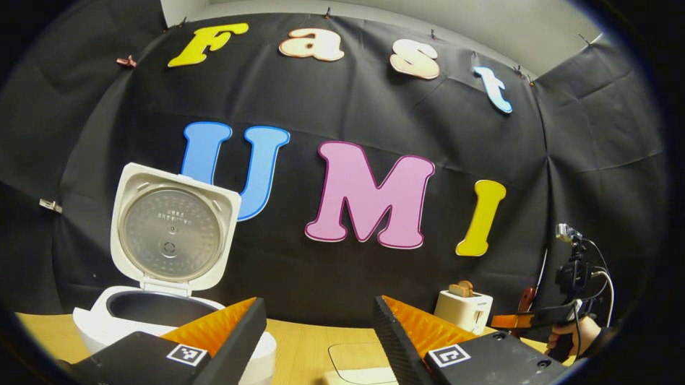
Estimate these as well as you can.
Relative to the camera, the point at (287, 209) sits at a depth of 23.6 in.
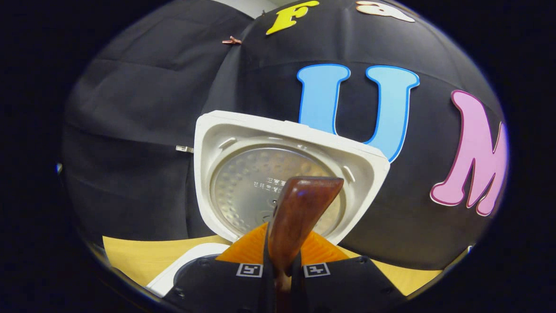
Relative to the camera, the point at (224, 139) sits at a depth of 6.3 in.
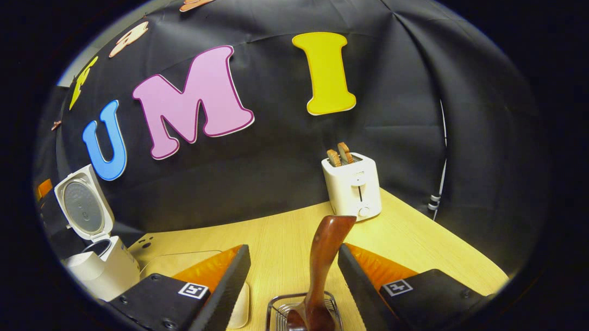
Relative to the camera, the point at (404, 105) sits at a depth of 17.9 in.
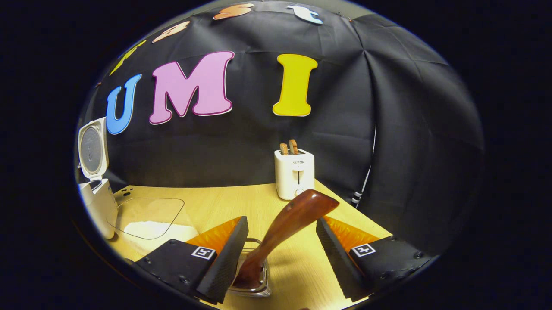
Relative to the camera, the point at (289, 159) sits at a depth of 16.9 in.
